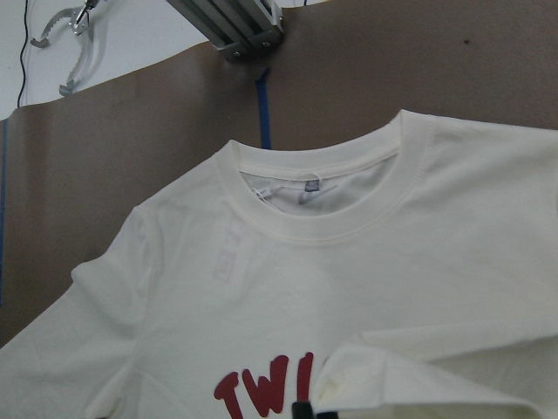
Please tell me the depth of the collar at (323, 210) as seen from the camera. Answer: 35.6 centimeters
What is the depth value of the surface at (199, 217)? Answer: 40.7 centimeters
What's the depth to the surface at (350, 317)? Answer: 32.9 centimeters
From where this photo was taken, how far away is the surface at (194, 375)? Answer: 38.1 centimeters
